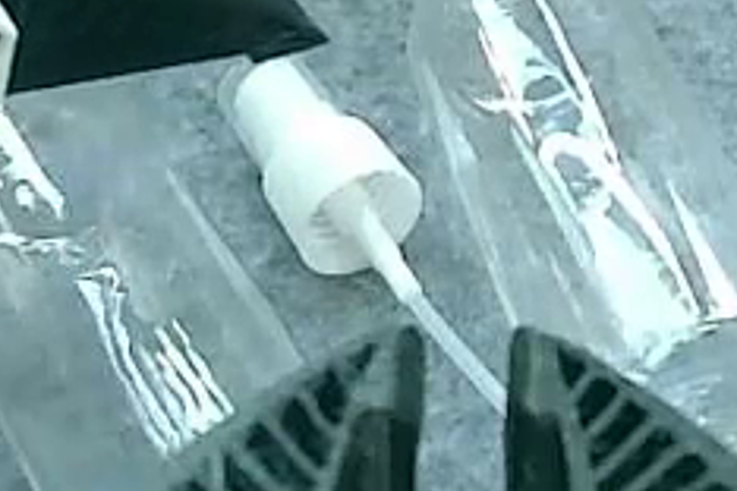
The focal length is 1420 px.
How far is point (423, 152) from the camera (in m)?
0.26
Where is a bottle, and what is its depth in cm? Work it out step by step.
Pixel: (625, 240)
Opposite edges: (479, 249), (710, 128)
Span in pixels = sqrt((710 - 479)**2 + (249 - 128)**2) = 261 px
True span ~ 4.8 cm
Distance = focal length * true span / span in pixels = 1420 * 4.8 / 261 = 26.1 cm
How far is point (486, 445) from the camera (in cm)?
21.9
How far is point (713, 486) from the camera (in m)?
0.10
